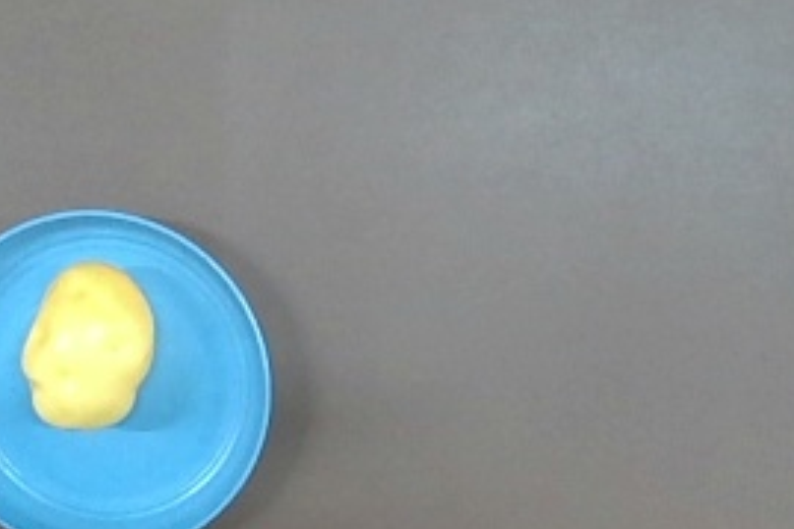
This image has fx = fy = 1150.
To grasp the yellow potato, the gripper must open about 6.7 cm.
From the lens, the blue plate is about 67.0 cm away.
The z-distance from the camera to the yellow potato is 61.3 cm.
